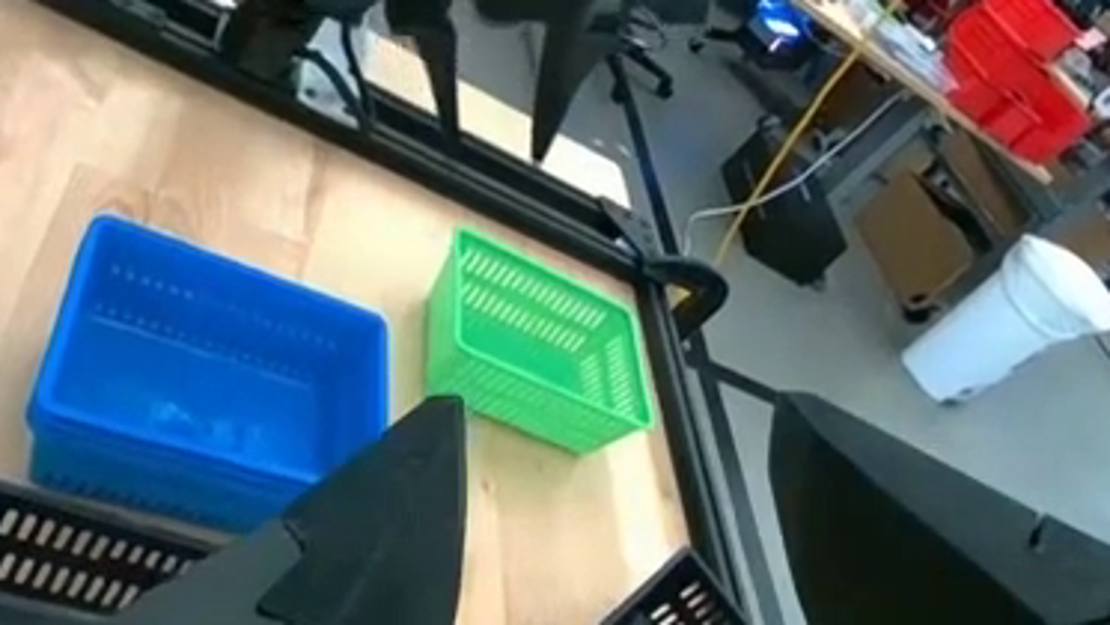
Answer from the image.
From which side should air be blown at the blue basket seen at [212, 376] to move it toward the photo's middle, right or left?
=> left
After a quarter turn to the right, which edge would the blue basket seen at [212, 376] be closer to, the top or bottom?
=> top
